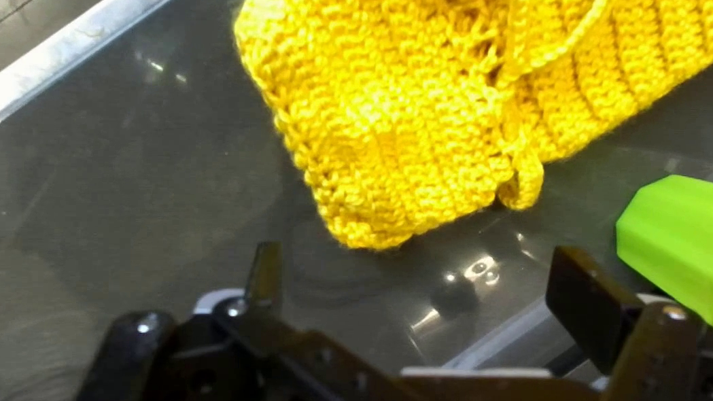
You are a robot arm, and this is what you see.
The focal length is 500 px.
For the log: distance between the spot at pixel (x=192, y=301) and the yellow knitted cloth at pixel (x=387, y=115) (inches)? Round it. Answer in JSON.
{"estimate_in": 5}
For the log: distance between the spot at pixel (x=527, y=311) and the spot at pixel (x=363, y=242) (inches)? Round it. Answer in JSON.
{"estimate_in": 6}
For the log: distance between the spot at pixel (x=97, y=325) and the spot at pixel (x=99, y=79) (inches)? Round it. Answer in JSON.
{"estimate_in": 5}
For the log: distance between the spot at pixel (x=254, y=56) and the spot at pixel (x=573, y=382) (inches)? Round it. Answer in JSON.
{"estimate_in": 6}
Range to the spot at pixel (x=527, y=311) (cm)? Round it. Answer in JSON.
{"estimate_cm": 34}
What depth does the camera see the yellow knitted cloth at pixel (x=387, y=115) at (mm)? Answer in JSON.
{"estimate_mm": 224}
